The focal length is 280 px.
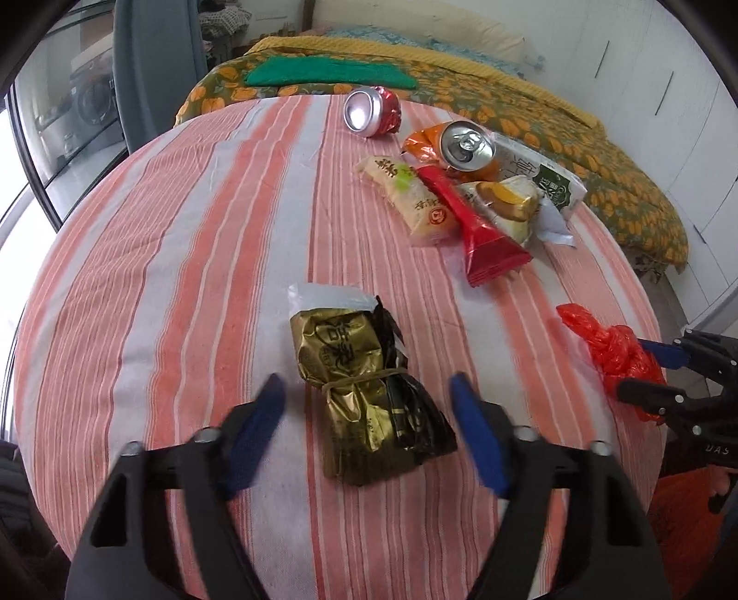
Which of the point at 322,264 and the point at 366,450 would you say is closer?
the point at 366,450

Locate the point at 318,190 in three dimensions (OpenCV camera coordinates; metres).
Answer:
(-0.039, -0.093, 0.203)

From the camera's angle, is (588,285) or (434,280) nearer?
(434,280)

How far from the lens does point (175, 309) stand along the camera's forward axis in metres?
0.132

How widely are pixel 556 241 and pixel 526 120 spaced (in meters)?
0.528

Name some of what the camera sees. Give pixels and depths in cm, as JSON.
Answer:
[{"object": "gold packet", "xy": [360, 397], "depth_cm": 9.7}, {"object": "crushed red can", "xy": [374, 111], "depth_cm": 23.6}, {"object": "green cloth", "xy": [332, 74], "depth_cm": 41.2}, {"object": "round table", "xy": [185, 277], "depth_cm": 14.4}, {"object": "bed", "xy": [577, 139], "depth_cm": 57.0}]

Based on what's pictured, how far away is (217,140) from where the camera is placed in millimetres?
241

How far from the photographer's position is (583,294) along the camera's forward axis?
0.613 feet

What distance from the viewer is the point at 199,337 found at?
0.127 meters

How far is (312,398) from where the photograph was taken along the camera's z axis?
0.120 m

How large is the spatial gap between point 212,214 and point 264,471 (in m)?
0.173

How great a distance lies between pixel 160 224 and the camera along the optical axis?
166 mm

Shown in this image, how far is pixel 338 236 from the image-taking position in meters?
0.177

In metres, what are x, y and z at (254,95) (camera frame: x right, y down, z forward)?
(-0.196, -0.371, 0.355)

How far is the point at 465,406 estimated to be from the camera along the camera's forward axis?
9.5 cm

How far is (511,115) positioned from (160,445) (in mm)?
750

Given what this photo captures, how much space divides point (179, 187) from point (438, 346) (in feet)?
0.804

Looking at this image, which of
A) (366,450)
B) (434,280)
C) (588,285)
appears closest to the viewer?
(366,450)
